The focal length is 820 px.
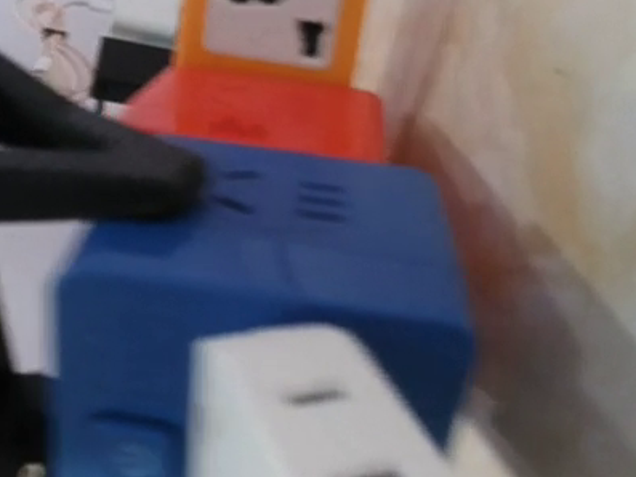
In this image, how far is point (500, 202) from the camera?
176 mm

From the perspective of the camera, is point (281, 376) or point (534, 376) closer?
point (281, 376)

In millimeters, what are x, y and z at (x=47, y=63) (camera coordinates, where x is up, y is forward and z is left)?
(109, 485, 166)

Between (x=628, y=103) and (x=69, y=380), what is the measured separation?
104mm

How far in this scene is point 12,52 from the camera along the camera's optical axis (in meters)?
0.667

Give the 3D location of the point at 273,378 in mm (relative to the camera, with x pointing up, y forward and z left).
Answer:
(-15, 86, 5)

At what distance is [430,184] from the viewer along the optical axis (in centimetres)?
15.0

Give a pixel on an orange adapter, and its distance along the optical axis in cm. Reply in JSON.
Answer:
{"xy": [274, 4], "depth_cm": 21.5}

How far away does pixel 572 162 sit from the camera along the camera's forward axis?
0.153 metres

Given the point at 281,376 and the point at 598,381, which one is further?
the point at 598,381

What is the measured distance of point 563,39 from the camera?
161 millimetres

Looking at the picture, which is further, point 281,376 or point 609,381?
point 609,381

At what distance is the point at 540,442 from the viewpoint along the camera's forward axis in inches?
5.85

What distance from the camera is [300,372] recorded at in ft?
0.289

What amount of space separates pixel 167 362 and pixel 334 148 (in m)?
0.078

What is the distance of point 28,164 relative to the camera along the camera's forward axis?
116 mm

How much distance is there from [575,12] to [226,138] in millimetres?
76
